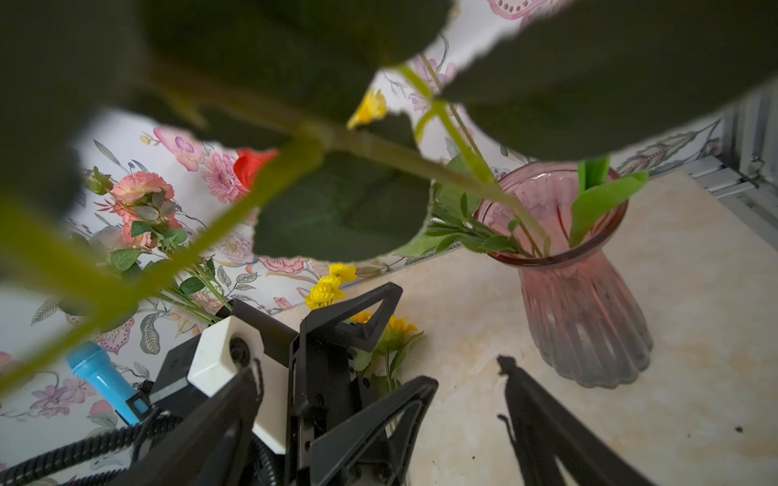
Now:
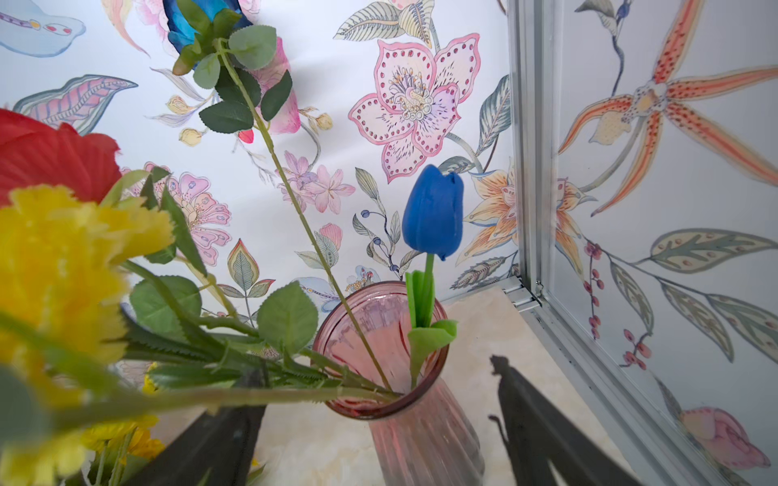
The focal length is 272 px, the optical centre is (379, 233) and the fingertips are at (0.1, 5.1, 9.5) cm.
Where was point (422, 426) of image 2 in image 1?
[583, 289]
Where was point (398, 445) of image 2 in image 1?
[555, 301]
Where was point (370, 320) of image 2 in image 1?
[525, 201]
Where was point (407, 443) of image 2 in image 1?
[564, 302]
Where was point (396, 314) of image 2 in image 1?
[554, 195]
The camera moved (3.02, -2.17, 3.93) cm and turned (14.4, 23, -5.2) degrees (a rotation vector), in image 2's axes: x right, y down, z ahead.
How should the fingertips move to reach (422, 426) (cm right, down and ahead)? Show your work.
Match in image 1: (583, 289)
Lens distortion: small, but non-square pixels can throw off triangulation
Estimated depth ≈ 19.7 cm
Right of the camera ≈ 3.1 cm
Down from the camera ≈ 13.1 cm
Offset = (right, down, depth) - fingertips = (3.1, 13.1, 19.7) - (0.1, 5.1, 9.5) = (3.0, 8.0, 10.2) cm
Is that point where the fingertips would close? no
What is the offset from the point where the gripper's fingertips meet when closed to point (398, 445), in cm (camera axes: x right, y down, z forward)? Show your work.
Match in image 1: (555, 301)
Lens distortion: small, but non-square pixels can throw off triangulation
Estimated depth ≈ 21.2 cm
Right of the camera ≈ 1.4 cm
Down from the camera ≈ 15.5 cm
Offset = (right, down, depth) - fingertips = (1.4, 15.5, 21.2) - (0.1, 5.1, 9.5) = (1.3, 10.4, 11.7) cm
Is that point where the fingertips would close? no
